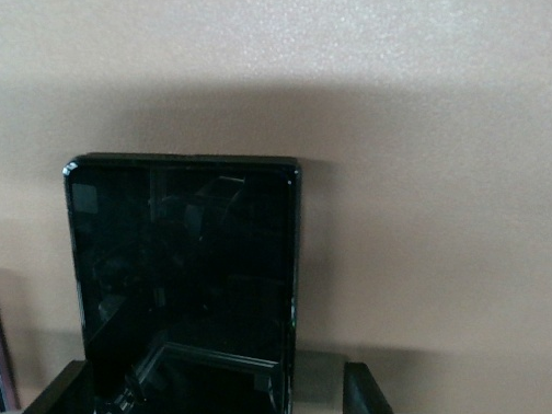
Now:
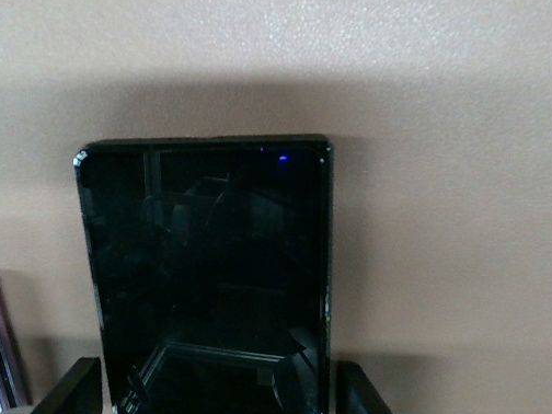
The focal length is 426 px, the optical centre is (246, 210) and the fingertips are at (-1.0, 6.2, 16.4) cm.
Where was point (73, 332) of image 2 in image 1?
[59, 329]
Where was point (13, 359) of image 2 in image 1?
[1, 351]
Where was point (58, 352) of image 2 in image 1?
[44, 346]
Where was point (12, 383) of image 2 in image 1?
out of view
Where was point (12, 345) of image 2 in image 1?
[0, 338]
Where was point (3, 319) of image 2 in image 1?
out of view
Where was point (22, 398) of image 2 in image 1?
[8, 388]
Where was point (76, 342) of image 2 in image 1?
[61, 338]
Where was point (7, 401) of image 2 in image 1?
out of view
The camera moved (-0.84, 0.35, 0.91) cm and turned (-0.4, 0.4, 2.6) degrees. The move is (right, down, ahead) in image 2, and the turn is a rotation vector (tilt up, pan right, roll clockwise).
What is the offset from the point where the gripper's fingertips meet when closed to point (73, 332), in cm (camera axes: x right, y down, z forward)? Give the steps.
Same point in image 1: (59, 329)
Lens distortion: small, but the parallax is too slight for a reliable depth
Estimated depth ≈ 14.6 cm
Right of the camera = (x - centre x) · depth / focal length = (73 - 246) · 14.6 / 426 = -5.9 cm
Down from the camera = (y - centre y) · depth / focal length = (332 - 210) · 14.6 / 426 = 4.2 cm
Offset = (right, down, depth) - fingertips = (-5.9, 4.2, 14.6) - (-1.0, 6.2, 16.4) = (-4.9, -2.0, -1.8) cm
Would the fingertips close on that exact spot? no
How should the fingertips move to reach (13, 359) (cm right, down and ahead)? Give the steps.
Same point in image 1: (1, 351)
Lens distortion: small
Without the rotation = (1, 351) rotated by (0.4, -0.4, -2.6) degrees = (4, 359)
Disparity in x = 4 - 13 = -9 px, too small to triangulate
Estimated depth ≈ 14.9 cm
Right of the camera = (x - centre x) · depth / focal length = (13 - 246) · 14.9 / 426 = -8.1 cm
Down from the camera = (y - centre y) · depth / focal length = (359 - 210) · 14.9 / 426 = 5.2 cm
Offset = (right, down, depth) - fingertips = (-8.1, 5.2, 14.9) - (-1.0, 6.2, 16.4) = (-7.1, -1.0, -1.5) cm
Would the fingertips close on that exact spot? no
